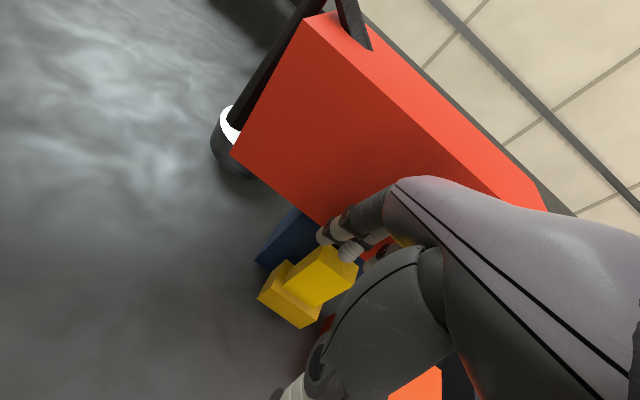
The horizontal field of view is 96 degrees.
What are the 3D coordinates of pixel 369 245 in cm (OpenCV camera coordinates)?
(3.4, 3.1, 19.7)

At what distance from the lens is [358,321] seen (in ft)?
0.26

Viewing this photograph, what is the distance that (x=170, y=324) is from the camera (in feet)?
0.79

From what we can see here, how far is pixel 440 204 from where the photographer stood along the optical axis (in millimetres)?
85

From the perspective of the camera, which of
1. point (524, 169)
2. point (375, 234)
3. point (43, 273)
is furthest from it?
point (524, 169)

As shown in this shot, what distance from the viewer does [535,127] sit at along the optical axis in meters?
1.68

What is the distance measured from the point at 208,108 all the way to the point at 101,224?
223 millimetres

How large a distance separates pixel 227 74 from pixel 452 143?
1.395 feet

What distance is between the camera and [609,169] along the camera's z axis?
1688 millimetres

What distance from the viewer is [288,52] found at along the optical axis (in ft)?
0.53

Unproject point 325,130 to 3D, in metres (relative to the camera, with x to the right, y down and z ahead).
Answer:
(0.004, -0.044, 0.183)

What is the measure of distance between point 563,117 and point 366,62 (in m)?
2.00

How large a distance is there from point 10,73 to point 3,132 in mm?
77

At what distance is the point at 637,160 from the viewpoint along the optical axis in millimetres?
1619

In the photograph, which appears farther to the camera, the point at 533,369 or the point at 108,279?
the point at 108,279

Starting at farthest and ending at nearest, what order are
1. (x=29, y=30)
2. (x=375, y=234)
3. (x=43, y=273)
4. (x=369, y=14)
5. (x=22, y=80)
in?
1. (x=369, y=14)
2. (x=29, y=30)
3. (x=22, y=80)
4. (x=43, y=273)
5. (x=375, y=234)

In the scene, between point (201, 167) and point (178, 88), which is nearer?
point (201, 167)

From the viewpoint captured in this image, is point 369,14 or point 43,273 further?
point 369,14

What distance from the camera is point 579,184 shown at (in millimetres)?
1786

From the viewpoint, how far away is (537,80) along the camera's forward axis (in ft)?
5.09

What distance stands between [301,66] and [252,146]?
6.9 cm

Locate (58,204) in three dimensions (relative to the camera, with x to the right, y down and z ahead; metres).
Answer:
(-0.222, 0.004, 0.244)

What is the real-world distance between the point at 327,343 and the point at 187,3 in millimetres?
657
